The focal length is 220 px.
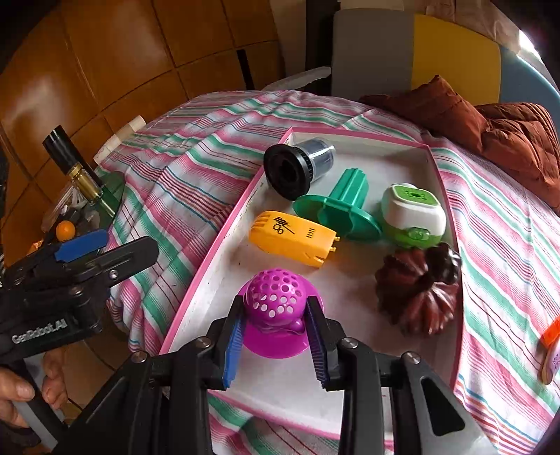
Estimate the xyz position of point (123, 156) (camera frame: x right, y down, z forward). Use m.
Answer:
(-0.432, -0.249, 0.459)

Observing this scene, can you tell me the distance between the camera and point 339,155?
0.24 metres

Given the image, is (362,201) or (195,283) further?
(362,201)

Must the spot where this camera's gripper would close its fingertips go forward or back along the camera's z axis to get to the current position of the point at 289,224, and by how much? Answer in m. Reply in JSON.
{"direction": "forward", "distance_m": 0.025}

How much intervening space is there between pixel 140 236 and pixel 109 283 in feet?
0.58

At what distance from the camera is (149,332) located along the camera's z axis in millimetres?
155

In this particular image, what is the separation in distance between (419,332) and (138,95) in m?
1.02

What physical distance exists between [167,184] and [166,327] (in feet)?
0.70

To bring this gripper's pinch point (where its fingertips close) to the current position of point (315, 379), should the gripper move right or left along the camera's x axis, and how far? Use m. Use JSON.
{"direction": "right", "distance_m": 0.025}

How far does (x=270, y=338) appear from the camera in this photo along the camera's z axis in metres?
0.11

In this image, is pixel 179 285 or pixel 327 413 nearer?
pixel 327 413

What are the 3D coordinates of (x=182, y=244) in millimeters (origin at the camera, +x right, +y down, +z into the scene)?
(-95, 0, 207)

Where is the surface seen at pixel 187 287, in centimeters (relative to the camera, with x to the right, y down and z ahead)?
(-7.8, 3.8, 17.7)

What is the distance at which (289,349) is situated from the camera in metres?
0.11

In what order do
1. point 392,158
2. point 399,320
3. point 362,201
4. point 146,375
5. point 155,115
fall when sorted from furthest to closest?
point 155,115
point 392,158
point 362,201
point 399,320
point 146,375

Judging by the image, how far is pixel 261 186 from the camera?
0.21m

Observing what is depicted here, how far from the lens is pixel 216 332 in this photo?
86mm

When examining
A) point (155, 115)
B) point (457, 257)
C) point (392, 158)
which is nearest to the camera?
point (457, 257)

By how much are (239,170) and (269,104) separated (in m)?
0.25

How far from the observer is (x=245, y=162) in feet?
0.91

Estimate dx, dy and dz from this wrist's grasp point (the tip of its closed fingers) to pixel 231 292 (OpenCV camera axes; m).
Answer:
(-0.036, 0.002, 0.035)

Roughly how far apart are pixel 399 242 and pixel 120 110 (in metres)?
0.96

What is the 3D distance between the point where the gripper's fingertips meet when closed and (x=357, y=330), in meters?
0.06

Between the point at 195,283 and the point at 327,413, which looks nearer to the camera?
the point at 327,413

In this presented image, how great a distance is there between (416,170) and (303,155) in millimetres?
146

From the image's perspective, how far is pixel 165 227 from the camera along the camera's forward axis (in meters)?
0.23

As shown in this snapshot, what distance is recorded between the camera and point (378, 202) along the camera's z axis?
0.621 feet
